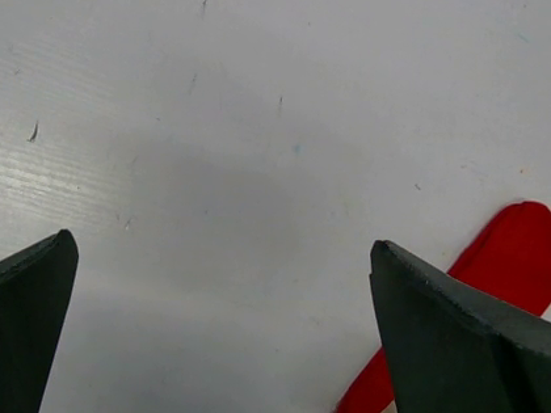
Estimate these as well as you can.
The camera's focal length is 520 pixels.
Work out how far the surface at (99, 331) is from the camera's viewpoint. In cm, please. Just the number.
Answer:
30.9
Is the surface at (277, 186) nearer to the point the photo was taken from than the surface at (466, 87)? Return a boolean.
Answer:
true
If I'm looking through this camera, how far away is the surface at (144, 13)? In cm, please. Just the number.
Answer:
33.8
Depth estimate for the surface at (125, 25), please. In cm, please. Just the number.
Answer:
33.2
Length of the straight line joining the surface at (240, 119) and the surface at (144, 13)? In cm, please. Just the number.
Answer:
9.7
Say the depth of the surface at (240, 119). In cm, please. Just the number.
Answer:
35.6
